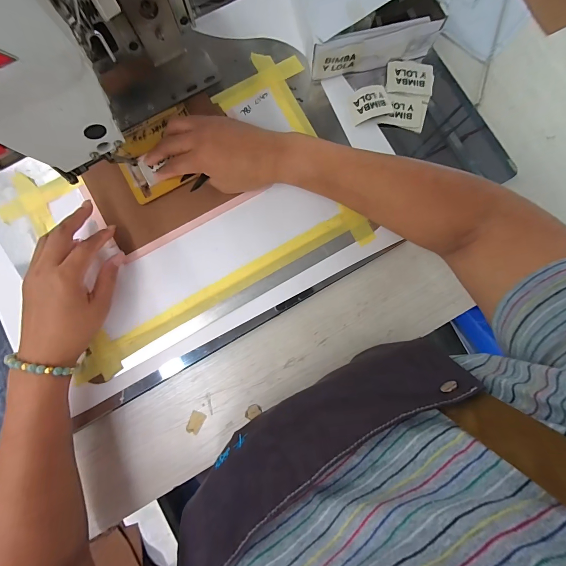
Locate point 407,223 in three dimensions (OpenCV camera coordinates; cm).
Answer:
(12.8, -6.2, 29.5)

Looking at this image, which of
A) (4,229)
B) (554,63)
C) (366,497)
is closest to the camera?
(366,497)

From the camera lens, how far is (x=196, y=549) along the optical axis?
22.4cm

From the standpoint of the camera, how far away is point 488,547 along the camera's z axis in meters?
0.145

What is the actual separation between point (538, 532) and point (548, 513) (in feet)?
0.038

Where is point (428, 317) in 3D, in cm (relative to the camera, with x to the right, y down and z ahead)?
(18.0, 4.1, 36.1)

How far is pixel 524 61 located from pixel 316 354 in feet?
1.623

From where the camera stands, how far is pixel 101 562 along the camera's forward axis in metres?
0.550

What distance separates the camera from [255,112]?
360 mm

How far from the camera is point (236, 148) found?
0.966ft

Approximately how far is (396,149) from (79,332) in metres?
0.412

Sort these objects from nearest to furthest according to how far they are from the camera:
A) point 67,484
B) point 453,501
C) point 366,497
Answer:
point 453,501, point 366,497, point 67,484

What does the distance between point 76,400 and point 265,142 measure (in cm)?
35.2

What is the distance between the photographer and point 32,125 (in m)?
0.213

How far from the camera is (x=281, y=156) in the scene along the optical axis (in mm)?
297

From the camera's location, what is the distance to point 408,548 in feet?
0.540

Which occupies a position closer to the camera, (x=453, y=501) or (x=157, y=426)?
(x=453, y=501)

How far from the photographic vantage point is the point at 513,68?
1.263 feet

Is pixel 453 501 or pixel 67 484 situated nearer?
pixel 453 501

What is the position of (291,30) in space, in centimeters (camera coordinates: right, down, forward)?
(1.1, -33.5, 36.7)

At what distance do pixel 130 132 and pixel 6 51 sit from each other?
0.636ft

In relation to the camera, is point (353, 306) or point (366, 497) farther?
point (353, 306)

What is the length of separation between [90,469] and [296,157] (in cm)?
42.8
